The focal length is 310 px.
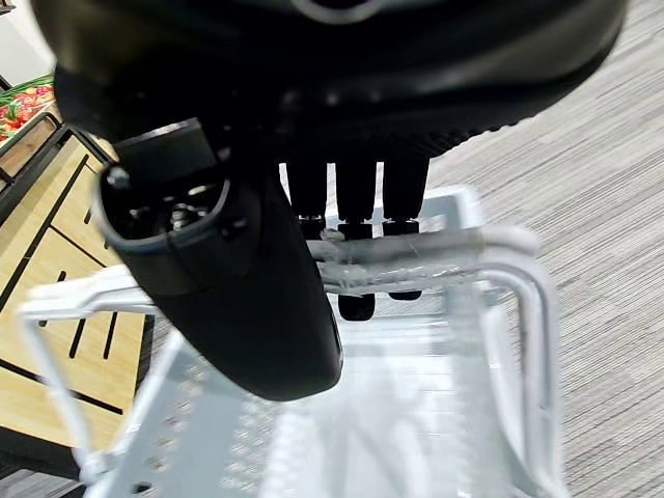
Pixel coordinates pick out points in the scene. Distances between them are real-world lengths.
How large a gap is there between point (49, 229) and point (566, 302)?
1359 millimetres

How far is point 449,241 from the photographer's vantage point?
0.08 metres

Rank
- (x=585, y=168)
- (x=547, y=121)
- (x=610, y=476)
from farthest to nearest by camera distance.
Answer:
(x=547, y=121) > (x=585, y=168) > (x=610, y=476)

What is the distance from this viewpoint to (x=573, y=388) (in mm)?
608

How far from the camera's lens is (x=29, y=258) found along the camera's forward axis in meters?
0.78

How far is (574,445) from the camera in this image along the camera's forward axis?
553mm

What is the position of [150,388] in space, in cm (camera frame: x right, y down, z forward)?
(-12.5, 9.0, 21.7)

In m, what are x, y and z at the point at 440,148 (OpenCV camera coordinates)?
(0.023, -0.023, 0.066)

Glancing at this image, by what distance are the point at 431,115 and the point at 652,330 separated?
848mm

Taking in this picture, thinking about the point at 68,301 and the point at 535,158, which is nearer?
the point at 68,301

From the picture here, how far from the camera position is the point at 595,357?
0.62 metres

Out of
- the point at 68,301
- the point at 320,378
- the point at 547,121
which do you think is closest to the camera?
the point at 320,378

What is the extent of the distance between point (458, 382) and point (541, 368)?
209mm

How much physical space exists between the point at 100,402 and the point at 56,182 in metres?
0.72

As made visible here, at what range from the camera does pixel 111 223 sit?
0.159 ft

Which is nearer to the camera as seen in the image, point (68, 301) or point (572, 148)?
point (68, 301)

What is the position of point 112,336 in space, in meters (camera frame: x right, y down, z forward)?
(-0.638, 0.229, 0.913)

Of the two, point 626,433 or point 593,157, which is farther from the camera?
point 593,157

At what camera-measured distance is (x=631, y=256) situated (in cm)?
71.1

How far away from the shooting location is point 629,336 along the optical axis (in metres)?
0.62

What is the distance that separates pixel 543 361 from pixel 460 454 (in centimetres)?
19.9

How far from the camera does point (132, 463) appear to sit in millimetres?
218

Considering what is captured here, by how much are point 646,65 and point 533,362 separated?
164.8 centimetres
